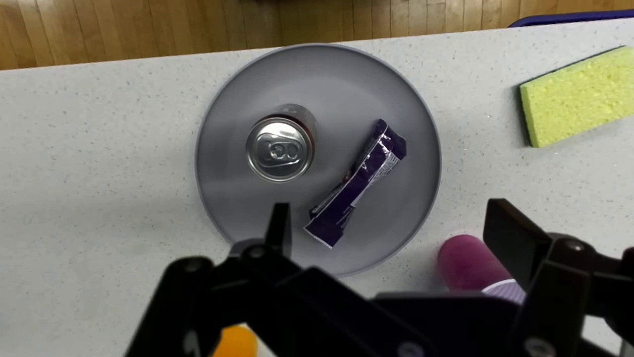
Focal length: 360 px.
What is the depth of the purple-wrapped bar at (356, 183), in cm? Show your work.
Real size ≈ 14.2 cm
Edges: (315, 238), (395, 133)
Size in the image = √((395 - 315)² + (238 - 133)²) = 132 px
Distance from the camera = focal length × real size / size in the image = 360 × 14.2 / 132 = 38.7 cm
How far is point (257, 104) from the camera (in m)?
0.380
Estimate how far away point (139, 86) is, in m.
0.379
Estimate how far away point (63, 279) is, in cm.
45.0
